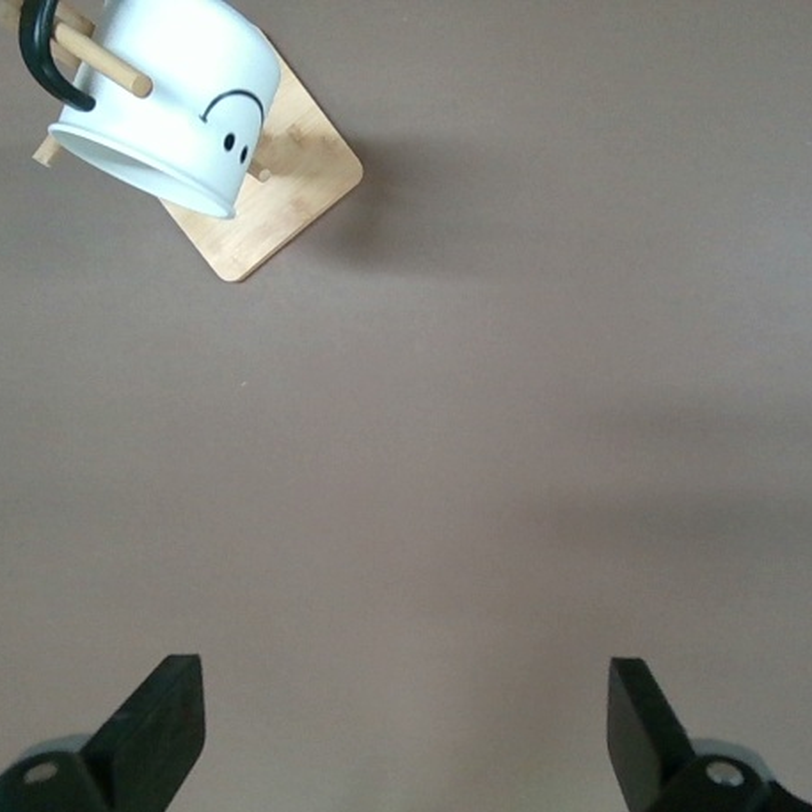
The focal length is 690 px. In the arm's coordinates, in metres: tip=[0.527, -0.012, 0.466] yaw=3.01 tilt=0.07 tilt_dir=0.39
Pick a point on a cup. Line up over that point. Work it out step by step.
Cup: pixel (182, 143)
Where the gripper would land: (469, 438)
Gap right in the picture ≈ -0.124 m
Gap up in the picture ≈ 0.181 m
Picture right, in the arm's axes = (cos(yaw), sin(yaw)) = (cos(3.01), sin(3.01)) = (-0.991, 0.131)
Picture up, in the arm's axes = (-sin(yaw), cos(yaw)) = (-0.131, -0.991)
Move = gap right · picture right + gap up · picture up = -0.124 · (-0.991, 0.131) + 0.181 · (-0.131, -0.991) = (0.099, -0.196) m
Goal = tip + move = (0.527, -0.012) + (0.099, -0.196) = (0.626, -0.208) m
Distance to move = √(0.099² + (-0.196)²) = 0.220 m
Lined up before moving (within 0.02 m)? 0.220 ≥ 0.02, so no
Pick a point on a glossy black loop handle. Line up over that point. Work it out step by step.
Glossy black loop handle: pixel (43, 66)
Where the gripper would land: (469, 438)
Gap right in the picture ≈ -0.172 m
Gap up in the picture ≈ 0.207 m
Picture right, in the arm's axes = (cos(yaw), sin(yaw)) = (cos(3.01), sin(3.01)) = (-0.991, 0.131)
Picture up, in the arm's axes = (-sin(yaw), cos(yaw)) = (-0.131, -0.991)
Move = gap right · picture right + gap up · picture up = -0.172 · (-0.991, 0.131) + 0.207 · (-0.131, -0.991) = (0.143, -0.228) m
Goal = tip + move = (0.527, -0.012) + (0.143, -0.228) = (0.670, -0.240) m
Distance to move = √(0.143² + (-0.228)²) = 0.269 m
Lined up before moving (within 0.02 m)? 0.269 ≥ 0.02, so no
